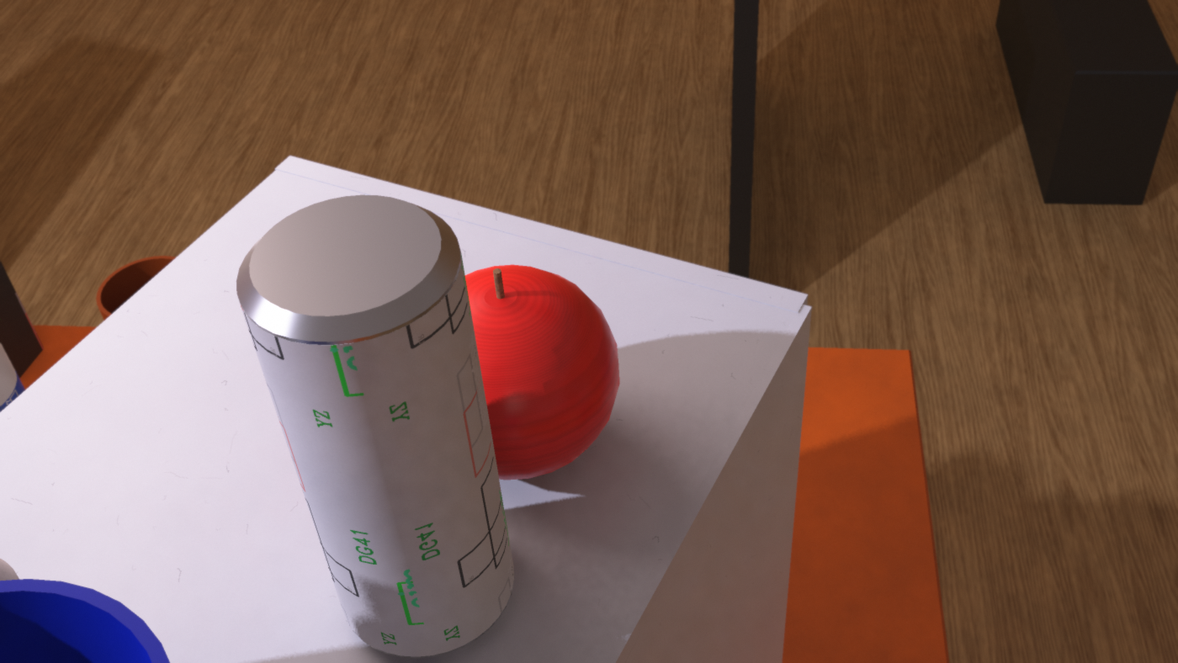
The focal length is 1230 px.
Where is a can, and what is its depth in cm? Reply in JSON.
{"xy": [384, 416], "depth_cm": 28.9}
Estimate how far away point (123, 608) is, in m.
0.25
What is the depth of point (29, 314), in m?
2.26
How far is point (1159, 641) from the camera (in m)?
1.63
